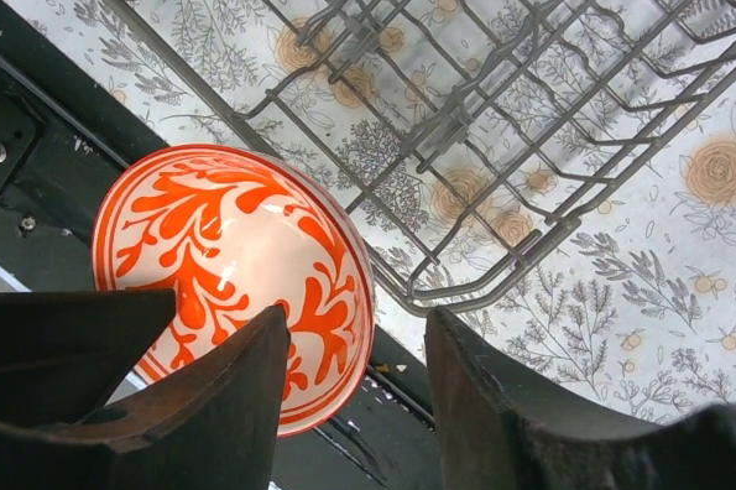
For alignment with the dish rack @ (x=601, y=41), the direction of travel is right.
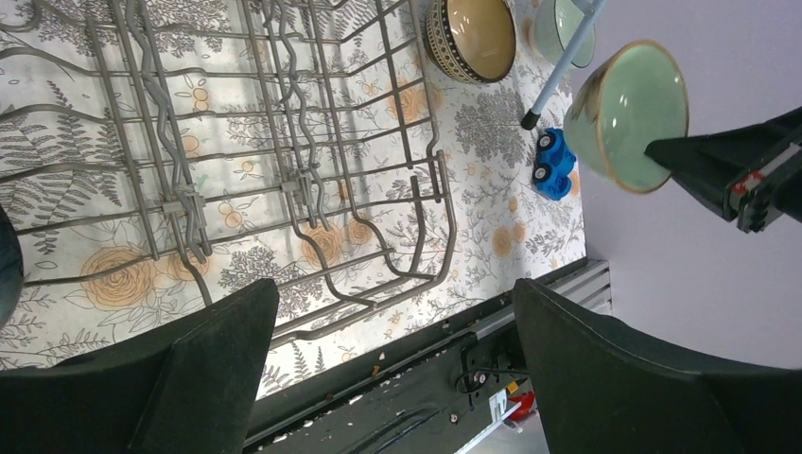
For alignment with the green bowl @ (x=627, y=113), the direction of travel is right.
